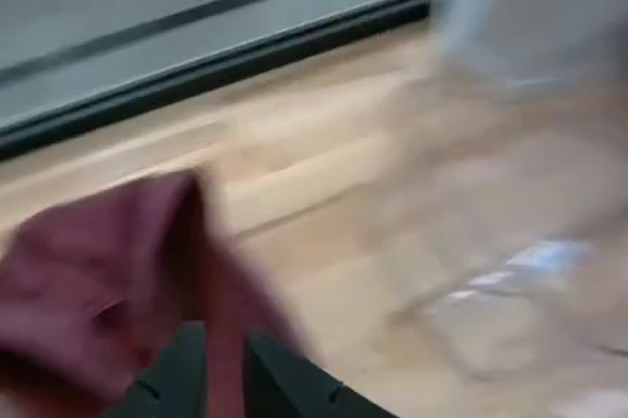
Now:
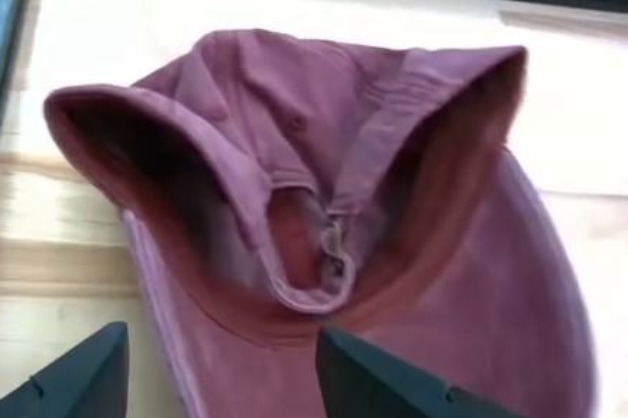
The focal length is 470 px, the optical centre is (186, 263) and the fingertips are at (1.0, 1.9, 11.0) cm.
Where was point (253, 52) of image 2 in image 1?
[53, 227]
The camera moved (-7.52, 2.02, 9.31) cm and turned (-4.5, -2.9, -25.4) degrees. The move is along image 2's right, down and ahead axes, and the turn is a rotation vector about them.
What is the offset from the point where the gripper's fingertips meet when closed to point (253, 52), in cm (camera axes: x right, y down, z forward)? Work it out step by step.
In image 1: (53, 227)
Lens distortion: small
With the camera's turn undone = (53, 227) rotated by (4.5, 2.9, 25.4) degrees = (112, 143)
Shift in x = 112 - 253 = -141 px
Pixels from centre = 112 - 186 = -74 px
Depth = (focal length * move right - pixels from centre * move ahead) / shift = (470 * (-7.52) - (-74) * 9.31) / (-141) = (-3534.4 - (-688.94)) / (-141) = -2845.46 / (-141) = 20.2 cm
Right of the camera = (x - centre x) * depth / focal length = (253 - 186) * 20.2 / 470 = 2.9 cm
Down from the camera = (y - centre y) * depth / focal length = (52 - 263) * 20.2 / 470 = -9.1 cm
From the fingertips = (right, down, depth) - fingertips = (2.9, -9.1, 20.2) - (1.0, 1.9, 11.0) = (1.9, -11.0, 9.2) cm
Between the fingers? no
